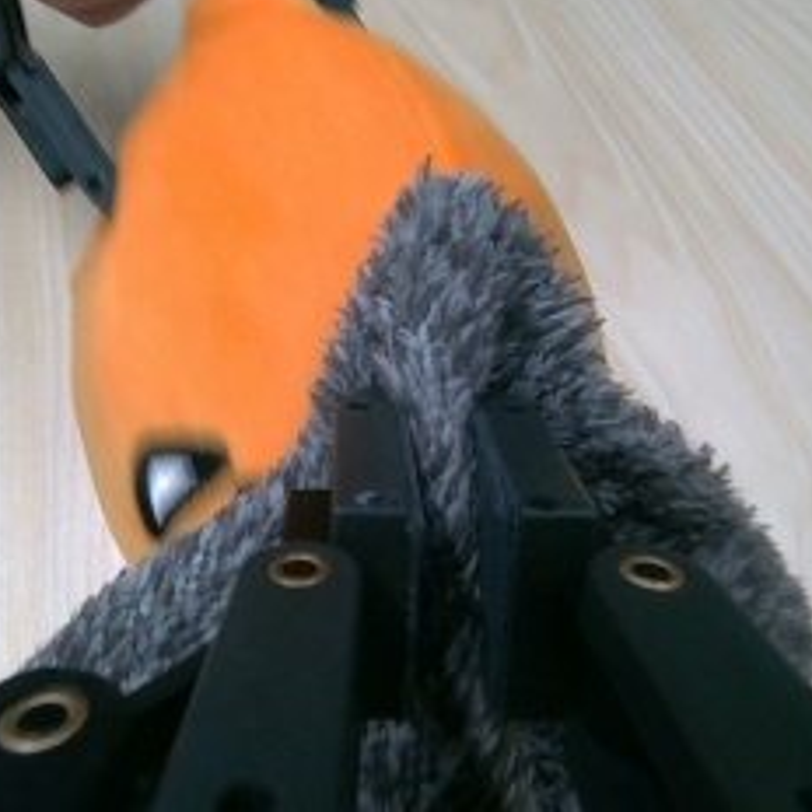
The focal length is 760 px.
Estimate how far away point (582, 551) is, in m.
0.068
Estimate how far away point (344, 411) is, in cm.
8.9
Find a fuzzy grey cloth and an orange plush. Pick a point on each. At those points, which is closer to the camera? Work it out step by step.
Fuzzy grey cloth: pixel (470, 327), depth ≈ 9.1 cm
Orange plush: pixel (295, 120), depth ≈ 13.7 cm
Comparison: 9.1 < 13.7
Closer: fuzzy grey cloth
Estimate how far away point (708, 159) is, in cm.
27.5
